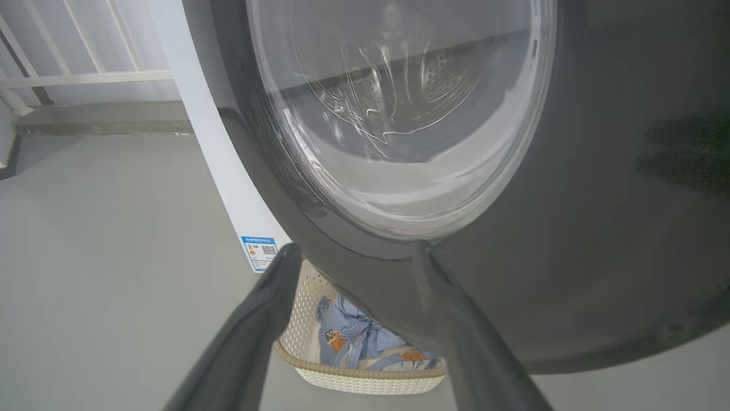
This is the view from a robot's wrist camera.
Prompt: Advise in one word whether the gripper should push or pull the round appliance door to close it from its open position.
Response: Push

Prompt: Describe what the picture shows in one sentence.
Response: A gripper is in front of a white washing machine with a dark-rimmed round door, with a woven-look basket of clothes on the grey floor below.

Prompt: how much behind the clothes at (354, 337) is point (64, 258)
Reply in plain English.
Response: Around 21.2 centimeters, I think.

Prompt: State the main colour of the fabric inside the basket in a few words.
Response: Light blue

